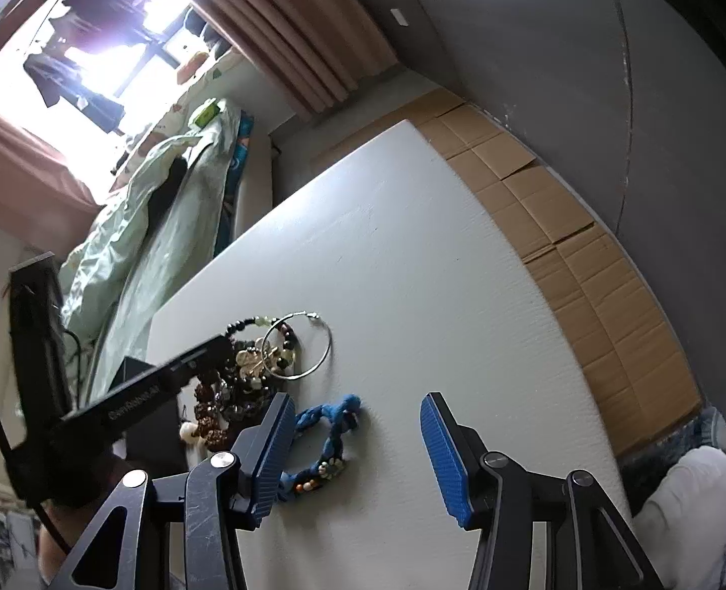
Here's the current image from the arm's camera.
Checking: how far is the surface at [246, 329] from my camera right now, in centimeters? 25.0 centimeters
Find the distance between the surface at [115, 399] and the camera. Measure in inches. 3.9 inches
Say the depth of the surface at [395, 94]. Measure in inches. 48.4 inches
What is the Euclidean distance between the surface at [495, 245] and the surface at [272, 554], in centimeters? 23.5 centimeters
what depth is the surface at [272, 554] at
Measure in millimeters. 141 millimeters
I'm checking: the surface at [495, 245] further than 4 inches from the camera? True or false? true
